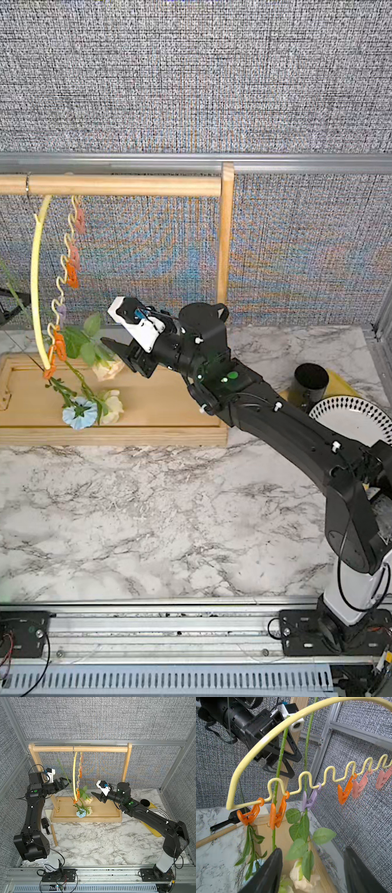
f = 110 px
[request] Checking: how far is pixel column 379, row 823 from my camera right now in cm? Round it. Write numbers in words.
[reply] Thirty-seven centimetres
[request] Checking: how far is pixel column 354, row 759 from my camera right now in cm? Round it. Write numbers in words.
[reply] Forty-six centimetres
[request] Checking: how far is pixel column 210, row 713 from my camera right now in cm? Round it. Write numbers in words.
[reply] Twenty-three centimetres
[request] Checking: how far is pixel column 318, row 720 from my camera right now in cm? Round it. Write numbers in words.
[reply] Fifty-four centimetres
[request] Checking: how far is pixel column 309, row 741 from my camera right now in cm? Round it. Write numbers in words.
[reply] Fifty-nine centimetres
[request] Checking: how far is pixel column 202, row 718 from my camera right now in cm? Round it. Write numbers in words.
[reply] Twenty-four centimetres
